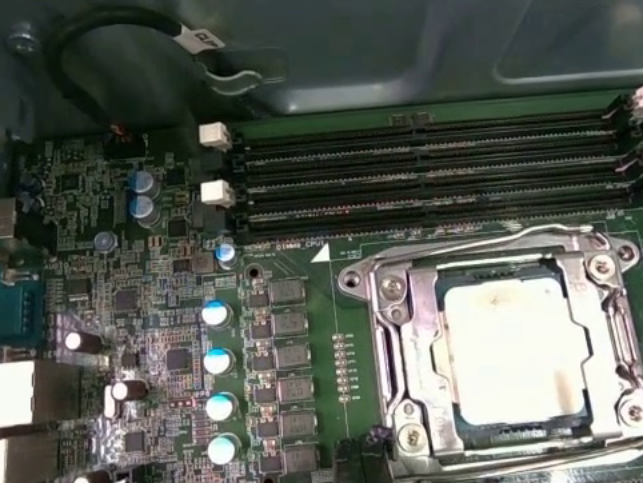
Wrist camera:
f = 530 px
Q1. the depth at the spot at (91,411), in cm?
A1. About 16.8 centimeters.

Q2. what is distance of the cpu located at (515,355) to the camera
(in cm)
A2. Close to 16.4 centimeters.

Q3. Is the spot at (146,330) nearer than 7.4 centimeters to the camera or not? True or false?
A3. False.

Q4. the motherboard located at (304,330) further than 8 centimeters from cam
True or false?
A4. True.

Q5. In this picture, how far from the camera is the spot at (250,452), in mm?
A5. Approximately 164 millimeters.

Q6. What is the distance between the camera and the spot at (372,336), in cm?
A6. I'd say 17.1 centimeters.

